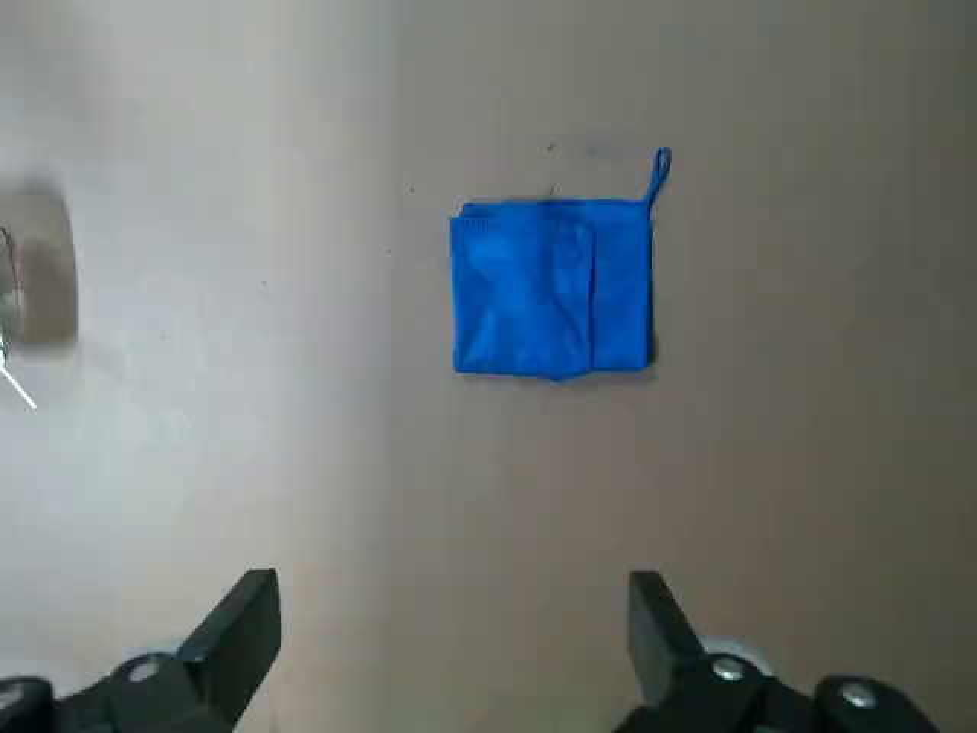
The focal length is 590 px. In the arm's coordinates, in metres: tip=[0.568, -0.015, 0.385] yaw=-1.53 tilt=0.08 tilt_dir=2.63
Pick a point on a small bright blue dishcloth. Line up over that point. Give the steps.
Small bright blue dishcloth: at (551, 274)
Spot straight below the gripper: (499, 355)
Gap right in the picture ≈ 0.045 m
Gap up in the picture ≈ 0.070 m
Picture right, in the arm's axes = (cos(yaw), sin(yaw)) = (cos(-1.53), sin(-1.53)) = (0.041, -0.999)
Picture up, in the arm's axes = (-sin(yaw), cos(yaw)) = (0.999, 0.041)
Move = gap right × picture right + gap up × picture up = 0.045 × (0.041, -0.999) + 0.070 × (0.999, 0.041) = (0.072, -0.042) m
Target = tip + move = (0.568, -0.015) + (0.072, -0.042) = (0.640, -0.057) m
Length of the move = √(0.072² + (-0.042)²) = 0.083 m
Lined up already (within 0.02 m)? 0.083 ≥ 0.02, so no
